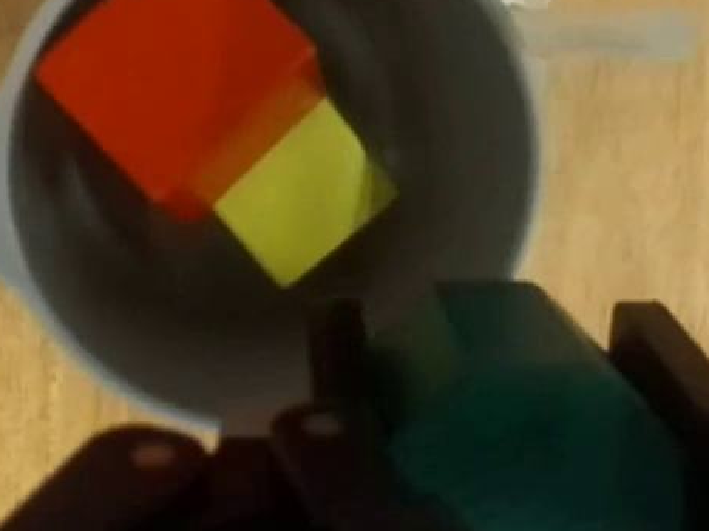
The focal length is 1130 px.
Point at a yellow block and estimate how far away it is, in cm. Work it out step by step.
Location: (301, 199)
Edges: (245, 248), (361, 145)
Size in the image = sqrt((361 - 245)**2 + (248 - 145)**2) = 155 px
Actual size ~ 2.7 cm
Depth = focal length * actual size / size in the image = 1130 * 2.7 / 155 = 19.7 cm
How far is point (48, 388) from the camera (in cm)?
23.3
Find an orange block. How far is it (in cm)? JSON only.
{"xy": [172, 59], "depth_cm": 16.3}
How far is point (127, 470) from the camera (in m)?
0.115
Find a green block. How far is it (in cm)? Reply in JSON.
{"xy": [546, 491], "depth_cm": 13.5}
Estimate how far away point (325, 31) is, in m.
0.226
